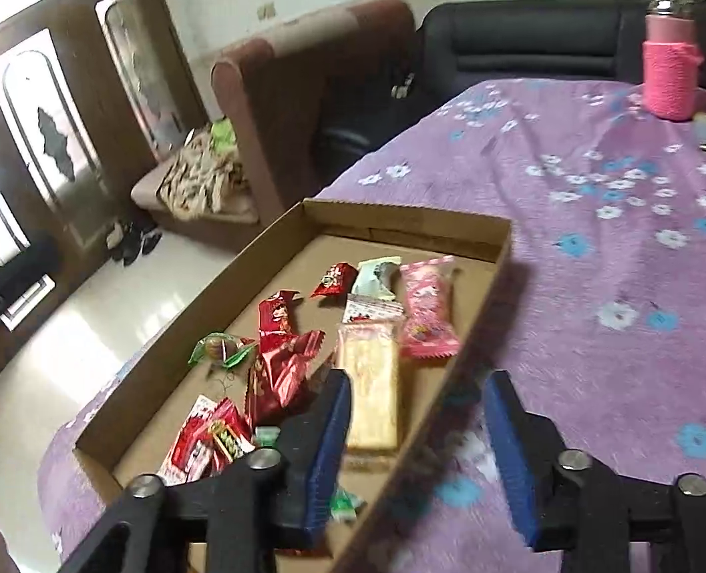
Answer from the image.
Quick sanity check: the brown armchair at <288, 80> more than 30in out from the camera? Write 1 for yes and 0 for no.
1

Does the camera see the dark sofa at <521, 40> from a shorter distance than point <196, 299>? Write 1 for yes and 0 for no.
0

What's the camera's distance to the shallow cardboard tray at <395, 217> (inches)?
approximately 13.2in

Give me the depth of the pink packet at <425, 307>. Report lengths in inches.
approximately 10.1in

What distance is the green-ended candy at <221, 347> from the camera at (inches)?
approximately 11.4in

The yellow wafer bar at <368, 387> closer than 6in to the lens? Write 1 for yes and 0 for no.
0

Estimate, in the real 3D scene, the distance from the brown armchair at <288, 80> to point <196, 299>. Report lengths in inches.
approximately 47.3in

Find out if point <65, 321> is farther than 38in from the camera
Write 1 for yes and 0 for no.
1

